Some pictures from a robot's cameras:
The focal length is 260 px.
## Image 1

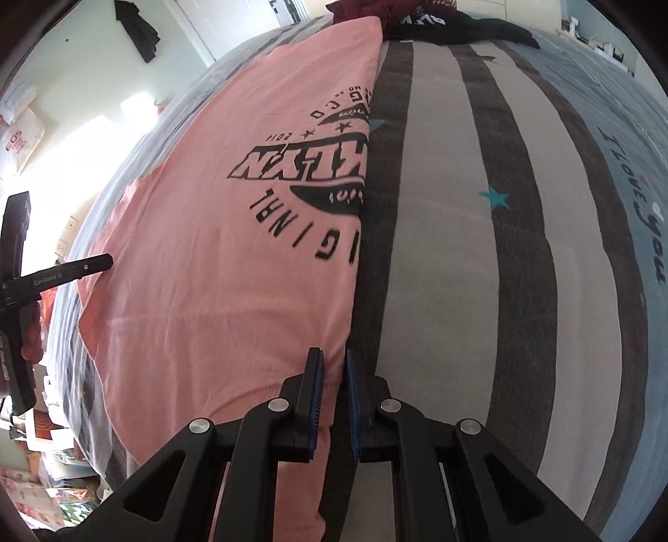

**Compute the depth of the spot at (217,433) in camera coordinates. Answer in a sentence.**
Relative to the camera, the spot at (217,433) sits at a depth of 67 millimeters.

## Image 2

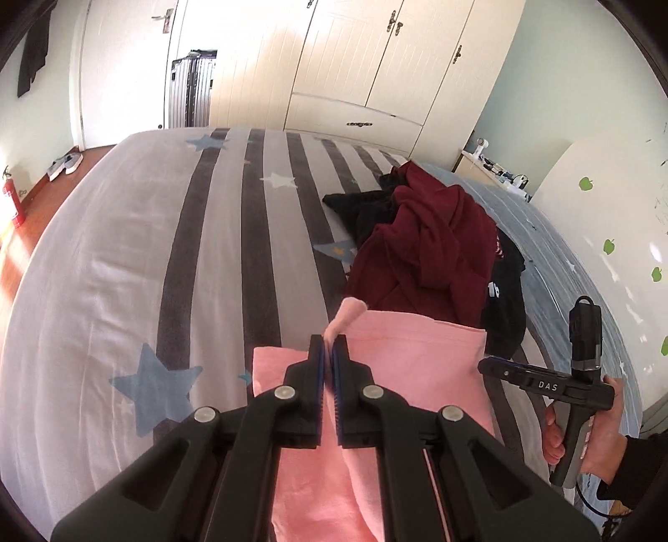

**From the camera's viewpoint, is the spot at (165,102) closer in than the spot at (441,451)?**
no

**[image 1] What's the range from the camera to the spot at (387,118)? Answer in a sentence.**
The distance from the camera to the spot at (387,118) is 189 millimeters.

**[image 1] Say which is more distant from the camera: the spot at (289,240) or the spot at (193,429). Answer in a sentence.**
For the spot at (289,240) versus the spot at (193,429), the deeper object is the spot at (289,240).

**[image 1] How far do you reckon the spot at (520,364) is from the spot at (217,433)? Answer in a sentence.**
The real-world distance between the spot at (520,364) and the spot at (217,433) is approximately 135 millimeters.

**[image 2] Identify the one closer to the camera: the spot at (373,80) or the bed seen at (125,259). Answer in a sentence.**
Weighing the spot at (373,80) against the bed seen at (125,259) for camera distance, the nearer is the bed seen at (125,259).

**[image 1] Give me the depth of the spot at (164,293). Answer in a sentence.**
The depth of the spot at (164,293) is 175 millimeters.

